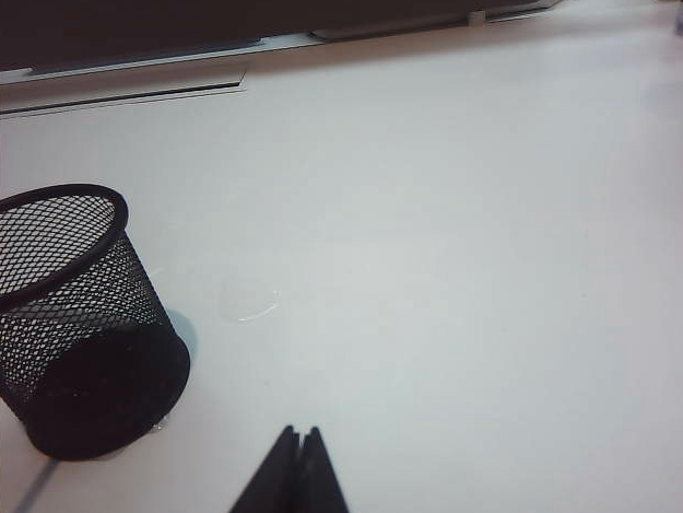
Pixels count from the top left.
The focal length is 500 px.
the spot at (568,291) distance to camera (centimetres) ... 28.0
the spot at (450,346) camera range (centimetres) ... 26.1
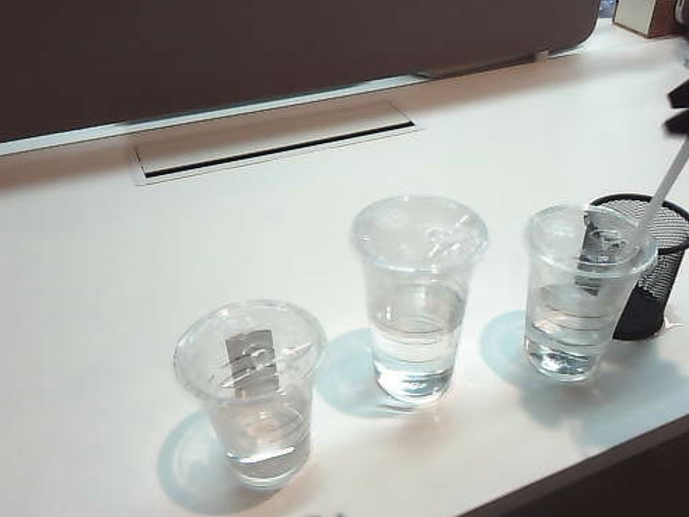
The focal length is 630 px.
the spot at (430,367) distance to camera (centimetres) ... 47.8
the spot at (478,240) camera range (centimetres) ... 43.0
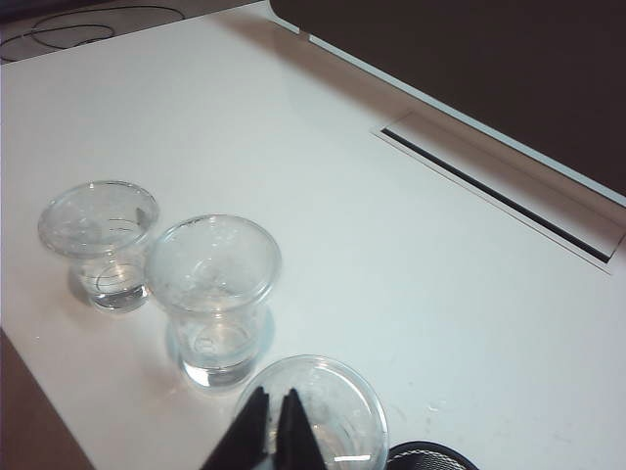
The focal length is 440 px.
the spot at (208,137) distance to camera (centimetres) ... 66.5
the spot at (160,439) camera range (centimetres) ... 36.9
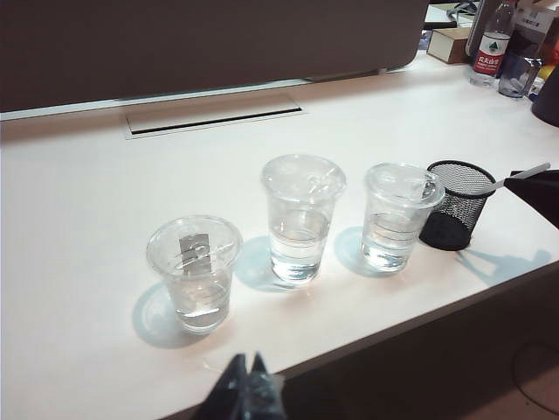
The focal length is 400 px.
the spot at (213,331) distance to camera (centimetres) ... 45.1
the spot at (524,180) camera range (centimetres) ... 45.6
